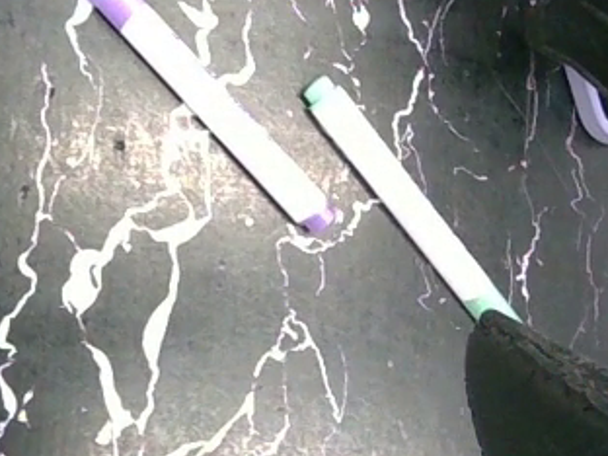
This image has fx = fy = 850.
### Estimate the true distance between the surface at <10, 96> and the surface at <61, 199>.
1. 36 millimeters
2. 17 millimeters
1

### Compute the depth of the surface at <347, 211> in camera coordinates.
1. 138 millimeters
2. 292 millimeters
2

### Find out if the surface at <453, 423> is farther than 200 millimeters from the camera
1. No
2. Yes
2

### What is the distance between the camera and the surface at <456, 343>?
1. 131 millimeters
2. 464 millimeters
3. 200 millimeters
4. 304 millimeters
4

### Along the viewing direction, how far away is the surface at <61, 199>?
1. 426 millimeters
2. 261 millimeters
2

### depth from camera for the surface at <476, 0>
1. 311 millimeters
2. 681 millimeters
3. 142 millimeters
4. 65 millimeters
1

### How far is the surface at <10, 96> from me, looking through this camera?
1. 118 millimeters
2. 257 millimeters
2

